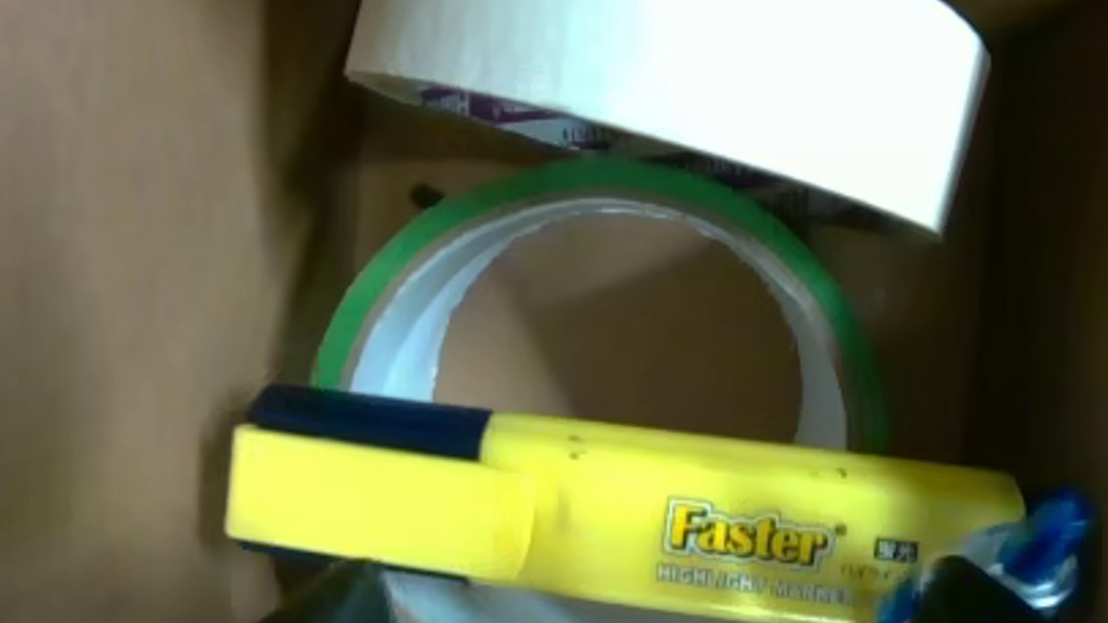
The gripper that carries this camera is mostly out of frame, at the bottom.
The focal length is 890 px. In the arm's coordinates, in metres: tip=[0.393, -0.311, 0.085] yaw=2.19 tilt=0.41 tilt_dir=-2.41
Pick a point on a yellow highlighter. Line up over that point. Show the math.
Yellow highlighter: at (766, 534)
Going straight down, the gripper lands at: (671, 539)
Error right in the image ≈ 0.013 m
Error up in the image ≈ 0.001 m
Image right, in the arm's axes = (cos(yaw), sin(yaw)) = (cos(2.19), sin(2.19)) = (-0.580, 0.814)
Image up, in the arm's axes = (-sin(yaw), cos(yaw)) = (-0.814, -0.580)
Move = error right * image right + error up * image up = 0.013 * (-0.580, 0.814) + 0.001 * (-0.814, -0.580) = (-0.008, 0.010) m
Target = tip + move = (0.393, -0.311) + (-0.008, 0.010) = (0.385, -0.301) m
Length of the move = sqrt((-0.008)^2 + 0.010^2) = 0.013 m
Lined up before moving (within 0.02 m)? 0.013 < 0.02, so yes
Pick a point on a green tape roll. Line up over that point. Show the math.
Green tape roll: at (404, 295)
Going straight down, the gripper lands at: (671, 539)
Error right in the image ≈ -0.043 m
Error up in the image ≈ 0.031 m
Image right, in the arm's axes = (cos(yaw), sin(yaw)) = (cos(2.19), sin(2.19)) = (-0.580, 0.814)
Image up, in the arm's axes = (-sin(yaw), cos(yaw)) = (-0.814, -0.580)
Move = error right * image right + error up * image up = -0.043 * (-0.580, 0.814) + 0.031 * (-0.814, -0.580) = (0.000, -0.053) m
Target = tip + move = (0.393, -0.311) + (0.000, -0.053) = (0.393, -0.364) m
Length of the move = sqrt(0.000^2 + (-0.053)^2) = 0.053 m
Lined up before moving (within 0.02 m)? 0.053 >= 0.02, so no
